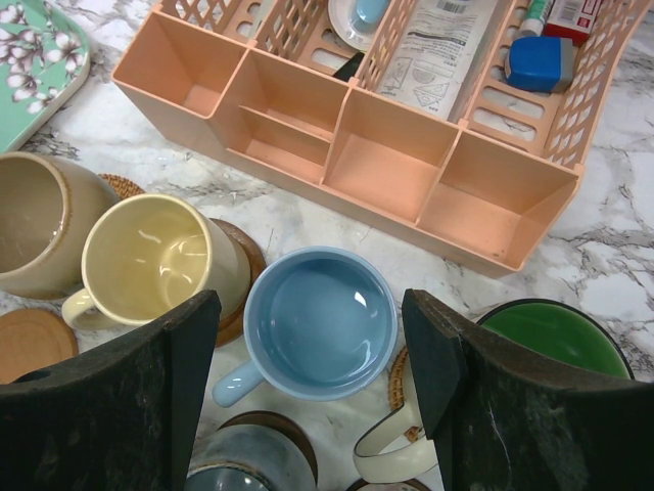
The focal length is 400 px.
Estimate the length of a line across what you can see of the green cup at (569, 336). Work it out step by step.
Real span ≈ 7.1 cm
Edges: (500, 306), (626, 361)
Span in the image = √((626 - 500)² + (361 - 306)²) = 137 px
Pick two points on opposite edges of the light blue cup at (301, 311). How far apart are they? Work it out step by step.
Real span ≈ 8.7 cm
Edges: (298, 251), (307, 399)
Span in the image = √((307 - 298)² + (399 - 251)²) = 148 px
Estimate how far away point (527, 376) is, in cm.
6.8
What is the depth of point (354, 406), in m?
0.314
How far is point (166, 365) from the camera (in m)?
0.099
